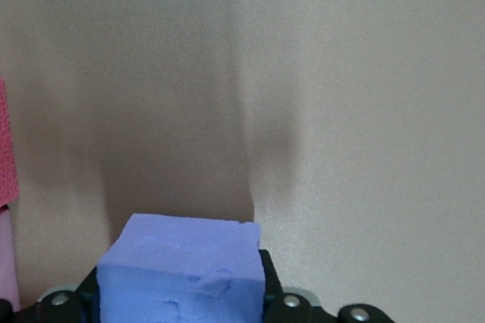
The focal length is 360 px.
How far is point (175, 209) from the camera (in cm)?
18.3
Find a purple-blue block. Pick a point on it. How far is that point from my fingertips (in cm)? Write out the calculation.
Where the fingertips would meet: at (187, 278), depth ≈ 16.4 cm
Purple-blue block: at (182, 278), depth ≈ 11.7 cm
Forward = object depth - fingertip depth = 11.7 - 16.4 = -4.7 cm
Right of the fingertips ≈ 0.1 cm
Down from the fingertips ≈ -1.8 cm
Straight-line distance = √(forward² + right² + down²) = √((-4.7)² + 0.1² + (-1.8)²) = 5.0 cm
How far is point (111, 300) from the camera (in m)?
0.120
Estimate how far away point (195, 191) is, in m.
0.181
